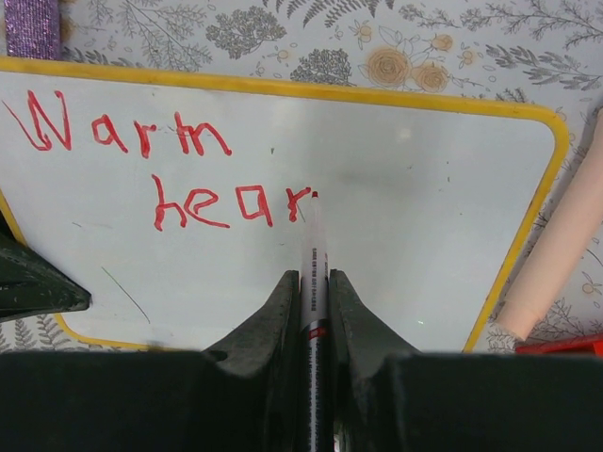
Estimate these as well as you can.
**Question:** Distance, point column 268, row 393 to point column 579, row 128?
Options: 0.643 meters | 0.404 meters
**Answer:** 0.404 meters

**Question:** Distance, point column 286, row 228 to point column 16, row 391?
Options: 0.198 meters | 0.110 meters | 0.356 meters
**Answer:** 0.198 meters

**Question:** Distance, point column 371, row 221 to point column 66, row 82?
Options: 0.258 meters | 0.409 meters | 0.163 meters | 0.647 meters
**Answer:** 0.163 meters

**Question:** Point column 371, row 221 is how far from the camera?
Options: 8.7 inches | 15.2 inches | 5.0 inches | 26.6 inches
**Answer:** 8.7 inches

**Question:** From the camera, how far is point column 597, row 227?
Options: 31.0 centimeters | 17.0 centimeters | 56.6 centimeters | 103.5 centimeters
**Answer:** 31.0 centimeters

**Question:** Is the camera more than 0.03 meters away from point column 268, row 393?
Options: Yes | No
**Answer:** Yes

